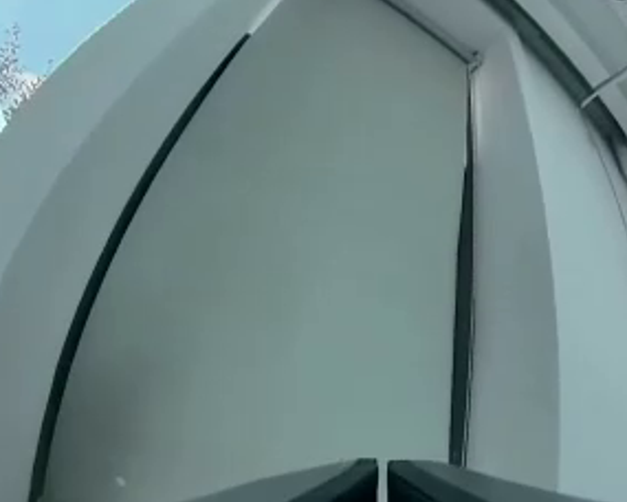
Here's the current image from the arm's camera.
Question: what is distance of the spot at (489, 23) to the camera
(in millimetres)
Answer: 1078 mm

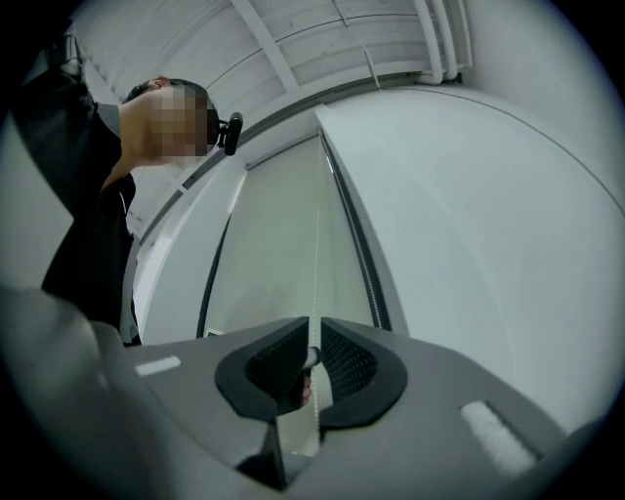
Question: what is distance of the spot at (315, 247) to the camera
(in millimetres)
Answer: 509 mm

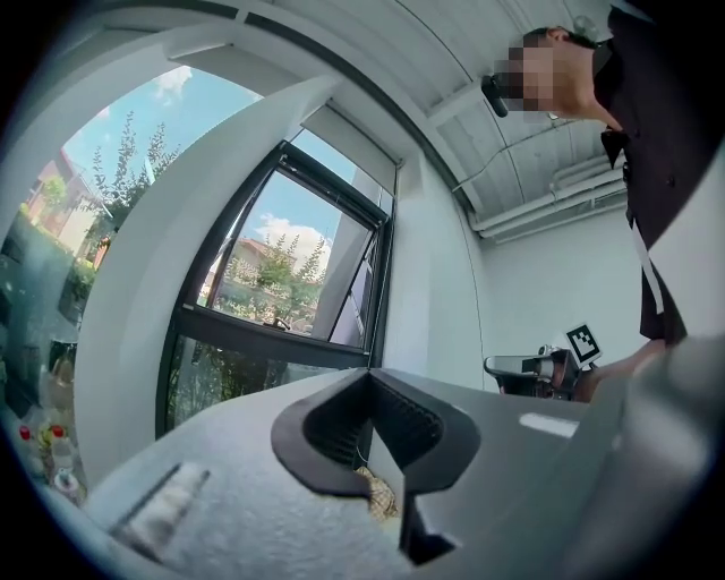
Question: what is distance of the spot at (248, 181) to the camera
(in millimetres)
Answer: 465 mm

